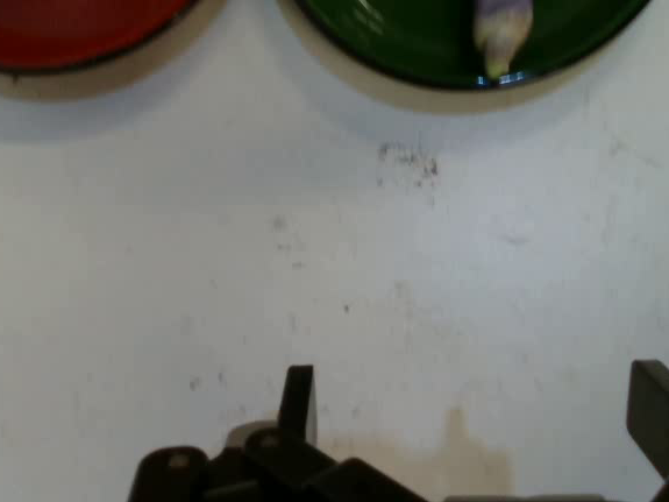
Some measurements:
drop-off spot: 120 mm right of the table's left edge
How far does point (346,382) lie from the point of view of this shot?
Answer: Roughly 39.0 cm.
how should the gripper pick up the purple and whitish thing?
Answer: Close gently around its body from above, keeping the fingertips clear of the dish's rim.
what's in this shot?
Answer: A wrist view of dark gripper fingers over a scuffed white surface, with part of a red dish and a green dish holding a purple and pale vegetable-like object at the top.
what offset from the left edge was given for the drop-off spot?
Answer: 120 mm
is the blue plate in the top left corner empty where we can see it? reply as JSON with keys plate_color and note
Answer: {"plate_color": "red", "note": "The dish in the top left is red, not blue; the visible part looks empty."}
